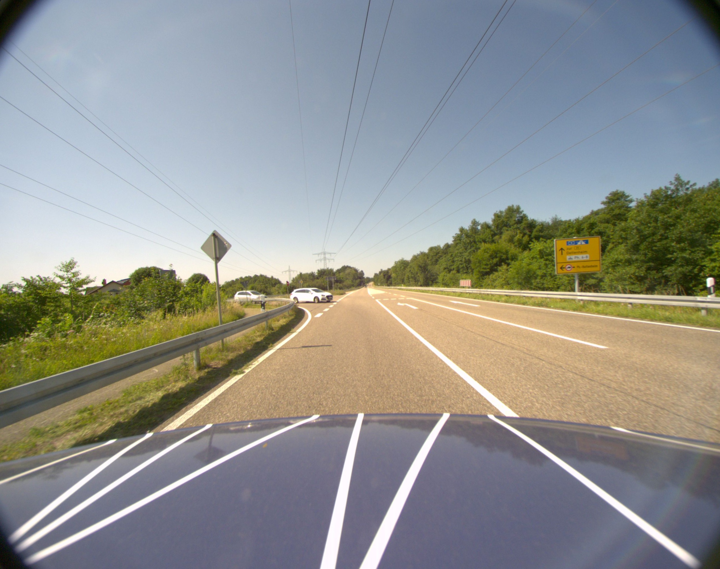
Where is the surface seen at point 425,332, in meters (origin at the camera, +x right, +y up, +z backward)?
(2.16, -1.49, -8.45)

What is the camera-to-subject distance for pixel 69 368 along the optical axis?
5600 mm

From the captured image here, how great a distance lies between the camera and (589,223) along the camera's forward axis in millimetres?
41032

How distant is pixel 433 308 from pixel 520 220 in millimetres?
52112

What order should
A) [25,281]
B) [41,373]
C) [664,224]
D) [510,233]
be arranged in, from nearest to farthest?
[41,373], [25,281], [664,224], [510,233]

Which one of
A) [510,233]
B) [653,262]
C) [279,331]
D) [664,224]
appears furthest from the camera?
[510,233]

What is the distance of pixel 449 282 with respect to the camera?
44748 mm

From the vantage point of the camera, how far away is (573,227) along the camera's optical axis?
42.8 m

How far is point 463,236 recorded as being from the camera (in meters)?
56.8

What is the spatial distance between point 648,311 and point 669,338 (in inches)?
118

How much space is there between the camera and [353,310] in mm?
16638

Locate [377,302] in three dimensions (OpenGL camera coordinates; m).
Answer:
(1.44, -1.31, -22.25)

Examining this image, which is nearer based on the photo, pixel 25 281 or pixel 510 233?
pixel 25 281

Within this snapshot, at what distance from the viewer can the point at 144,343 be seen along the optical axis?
753cm

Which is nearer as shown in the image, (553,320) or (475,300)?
(553,320)

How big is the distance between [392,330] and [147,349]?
7.62m

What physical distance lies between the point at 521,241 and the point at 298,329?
5293 cm

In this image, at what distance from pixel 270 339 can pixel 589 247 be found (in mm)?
16388

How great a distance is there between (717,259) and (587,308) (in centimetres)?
1067

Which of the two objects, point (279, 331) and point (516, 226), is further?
point (516, 226)

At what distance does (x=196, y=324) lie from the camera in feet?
35.8

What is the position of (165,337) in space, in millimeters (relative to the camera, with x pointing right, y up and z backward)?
(-6532, -1685, -8431)

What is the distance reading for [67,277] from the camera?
46.8 ft
